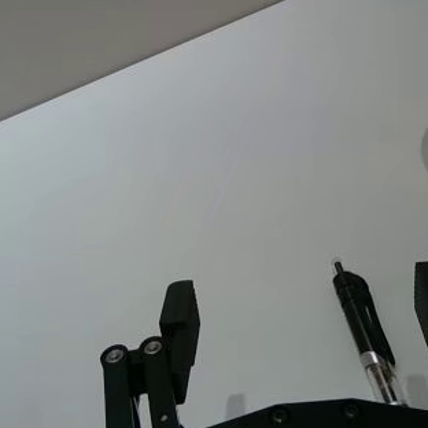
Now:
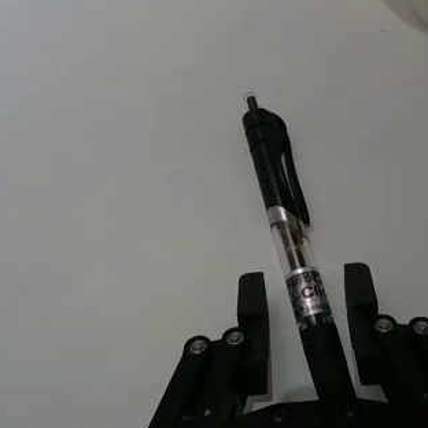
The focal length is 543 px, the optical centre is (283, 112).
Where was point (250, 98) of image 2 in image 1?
[337, 263]
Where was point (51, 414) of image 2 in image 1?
out of view
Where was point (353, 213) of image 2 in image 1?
[424, 350]
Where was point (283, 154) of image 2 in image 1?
[366, 306]
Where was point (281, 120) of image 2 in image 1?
[363, 279]
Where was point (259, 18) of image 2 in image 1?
[335, 191]
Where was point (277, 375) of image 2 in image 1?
out of view
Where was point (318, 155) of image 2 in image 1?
[392, 303]
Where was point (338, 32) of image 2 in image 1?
[397, 201]
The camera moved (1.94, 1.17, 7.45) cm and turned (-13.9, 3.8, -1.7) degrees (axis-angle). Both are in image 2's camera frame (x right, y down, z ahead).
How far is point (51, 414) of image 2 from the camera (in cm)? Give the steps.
Same point in image 1: out of view, so can't triangulate
Estimated depth ≈ 15.6 cm
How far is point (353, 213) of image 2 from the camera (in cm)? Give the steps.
Same point in image 1: (424, 350)
Lens distortion: small
Corrected for the turn = (424, 350) rotated by (13.9, -3.8, 1.7) degrees = (373, 206)
Parallax in x = 373 - 353 = 20 px
Pixels from centre = 373 - 283 = 90 px
Depth = (focal length · move right - pixels from centre · move ahead) / parallax = (543 · 1.94 - 90 · 7.45) / 20 = (1053.42 - 670.5) / 20 = 382.92 / 20 = 19.1 cm
